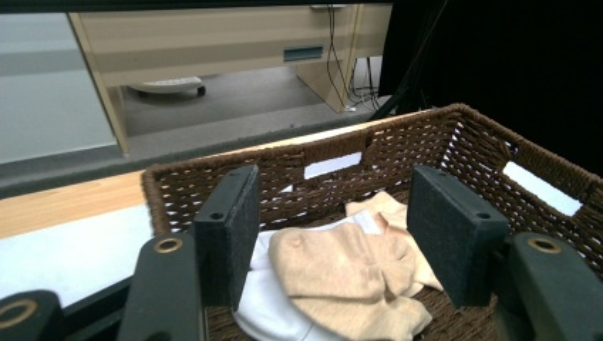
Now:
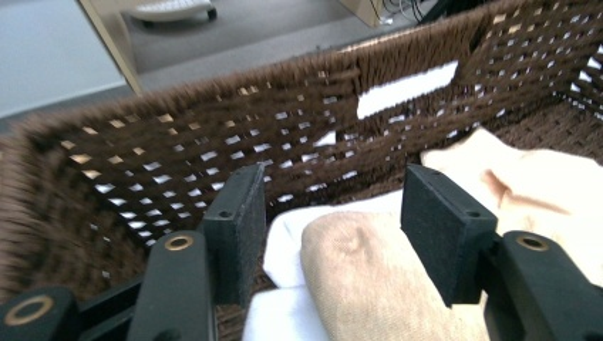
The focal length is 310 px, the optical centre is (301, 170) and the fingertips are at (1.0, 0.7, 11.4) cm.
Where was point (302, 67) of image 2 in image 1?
[276, 151]
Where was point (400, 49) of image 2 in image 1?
[325, 145]
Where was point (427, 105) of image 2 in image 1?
[345, 174]
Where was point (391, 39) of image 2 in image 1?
[320, 139]
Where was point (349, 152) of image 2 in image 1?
[299, 198]
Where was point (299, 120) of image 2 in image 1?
[272, 177]
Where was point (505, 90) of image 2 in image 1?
[393, 169]
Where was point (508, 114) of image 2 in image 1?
[402, 184]
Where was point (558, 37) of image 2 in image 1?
[417, 142]
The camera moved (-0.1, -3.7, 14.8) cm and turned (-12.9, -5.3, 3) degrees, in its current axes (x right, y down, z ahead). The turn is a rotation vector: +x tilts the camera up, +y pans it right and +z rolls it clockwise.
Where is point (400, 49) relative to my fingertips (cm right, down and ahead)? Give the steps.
In image 1: (325, 145)
Lens distortion: small
Without the rotation = (325, 145) rotated by (12.9, 5.3, -3) degrees = (353, 69)
Parallax in x = 353 - 400 = -47 px
Pixels from centre = 353 - 301 = 52 px
Depth = (focal length · move right - pixels from centre · move ahead) / parallax = (310 · (-0.1) - 52 · 14.8) / (-47) = (-31 - 769.6) / (-47) = -800.6 / (-47) = 17.0 cm
Right of the camera = (x - centre x) · depth / focal length = (400 - 301) · 17.0 / 310 = 5.4 cm
Down from the camera = (y - centre y) · depth / focal length = (49 - 170) · 17.0 / 310 = -6.6 cm
Offset = (right, down, depth) - fingertips = (5.4, -6.6, 17.0) - (1.0, 0.7, 11.4) = (4.4, -7.3, 5.6) cm
Would closing now pinch that exact spot? no
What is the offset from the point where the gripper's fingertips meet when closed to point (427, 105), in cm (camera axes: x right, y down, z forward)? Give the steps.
In image 1: (345, 174)
Lens distortion: small
Without the rotation = (345, 174) rotated by (12.9, 5.3, -3) degrees = (375, 99)
Parallax in x = 375 - 427 = -52 px
Pixels from centre = 375 - 301 = 74 px
Depth = (focal length · move right - pixels from centre · move ahead) / parallax = (310 · (-0.1) - 74 · 14.8) / (-52) = (-31 - 1095.2) / (-52) = -1126.2 / (-52) = 21.7 cm
Right of the camera = (x - centre x) · depth / focal length = (427 - 301) · 21.7 / 310 = 8.8 cm
Down from the camera = (y - centre y) · depth / focal length = (105 - 170) · 21.7 / 310 = -4.5 cm
Offset = (right, down, depth) - fingertips = (8.8, -4.5, 21.7) - (1.0, 0.7, 11.4) = (7.8, -5.2, 10.3) cm
Would closing now pinch that exact spot? no
